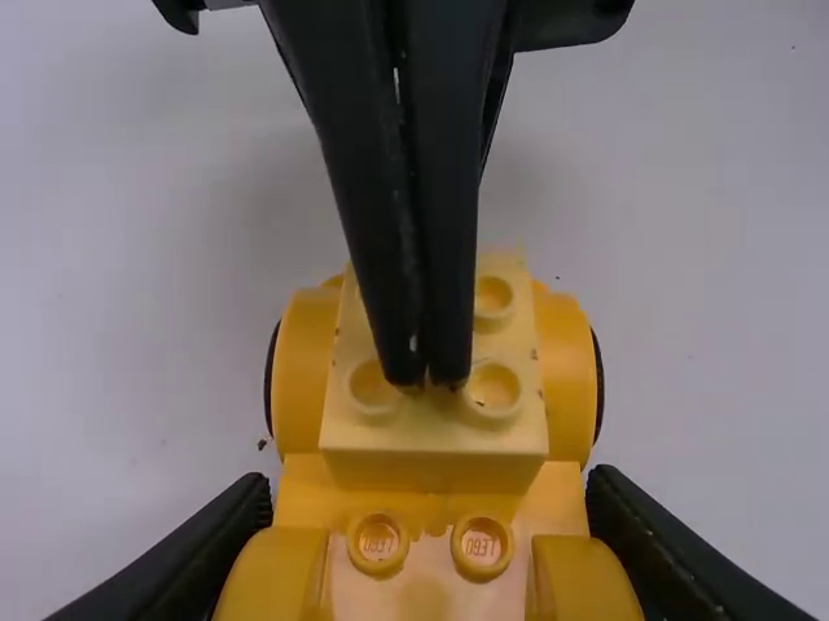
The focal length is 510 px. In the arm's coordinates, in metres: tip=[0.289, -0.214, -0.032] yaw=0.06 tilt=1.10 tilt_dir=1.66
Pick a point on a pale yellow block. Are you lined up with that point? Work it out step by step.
Pale yellow block: at (435, 436)
Where the gripper would land if lowered straight down: (428, 498)
Offset right in the picture ≈ 0.003 m
Offset up in the picture ≈ -0.001 m
Picture right, in the arm's axes = (cos(yaw), sin(yaw)) = (cos(0.06), sin(0.06)) = (0.998, 0.060)
Picture up, in the arm's axes = (-sin(yaw), cos(yaw)) = (-0.060, 0.998)
Move = offset right × picture right + offset up × picture up = 0.003 × (0.998, 0.060) + (-0.001) × (-0.060, 0.998) = (0.003, -0.001) m
New position = tip + move = (0.289, -0.214) + (0.003, -0.001) = (0.292, -0.215) m
Distance to move = √(0.003² + (-0.001)²) = 0.003 m
Lined up (within 0.02 m)? 0.003 < 0.02, so yes
